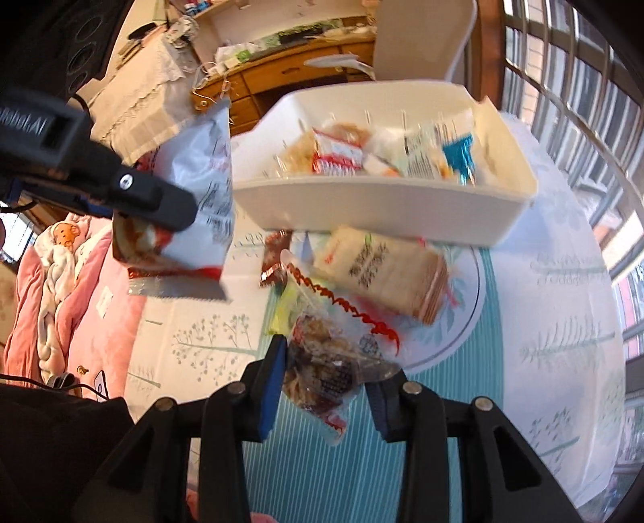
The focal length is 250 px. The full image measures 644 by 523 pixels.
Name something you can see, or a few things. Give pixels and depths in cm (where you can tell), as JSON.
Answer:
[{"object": "small brown packet", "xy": [276, 258]}, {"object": "white bin", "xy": [382, 209], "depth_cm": 21.0}, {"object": "cracker pack", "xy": [387, 270], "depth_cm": 20.7}, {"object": "white chair", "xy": [423, 40]}, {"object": "green packet", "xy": [286, 310]}, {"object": "wooden dresser", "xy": [290, 77], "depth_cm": 87.2}]

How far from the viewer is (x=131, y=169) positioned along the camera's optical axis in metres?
0.07

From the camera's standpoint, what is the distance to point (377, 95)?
29.8 cm

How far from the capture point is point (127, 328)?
1.586 ft

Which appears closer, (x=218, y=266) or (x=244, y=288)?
(x=218, y=266)

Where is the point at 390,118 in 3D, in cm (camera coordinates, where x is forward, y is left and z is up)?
(32.9, -11.2, 25.9)

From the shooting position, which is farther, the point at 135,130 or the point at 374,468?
the point at 135,130

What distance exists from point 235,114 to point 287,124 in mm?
1065

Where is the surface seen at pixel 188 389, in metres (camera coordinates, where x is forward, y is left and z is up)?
(0.229, 0.152, -0.128)

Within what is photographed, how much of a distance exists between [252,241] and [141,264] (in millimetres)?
206

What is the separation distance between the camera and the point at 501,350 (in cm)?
17.0

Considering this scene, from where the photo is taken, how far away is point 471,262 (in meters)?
0.22

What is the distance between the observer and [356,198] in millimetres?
204

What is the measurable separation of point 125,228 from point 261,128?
0.881 ft

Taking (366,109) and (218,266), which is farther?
(366,109)

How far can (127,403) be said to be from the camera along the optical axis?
237 mm

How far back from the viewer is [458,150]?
17.2cm

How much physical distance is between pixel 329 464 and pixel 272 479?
0.193ft
